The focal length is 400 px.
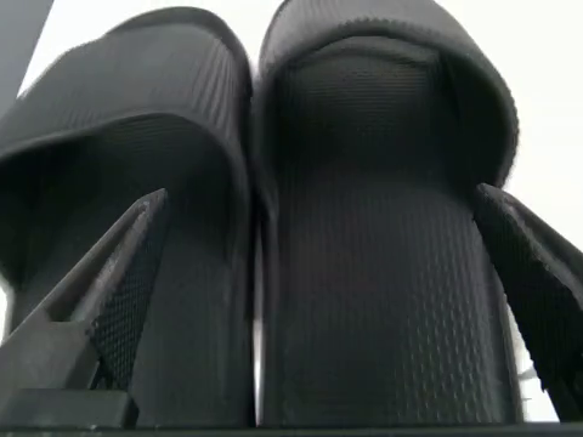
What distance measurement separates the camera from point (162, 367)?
0.141m

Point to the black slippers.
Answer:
(378, 254)

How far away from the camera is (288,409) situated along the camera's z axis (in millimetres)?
131

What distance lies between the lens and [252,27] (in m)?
0.252

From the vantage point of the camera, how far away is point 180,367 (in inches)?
5.51
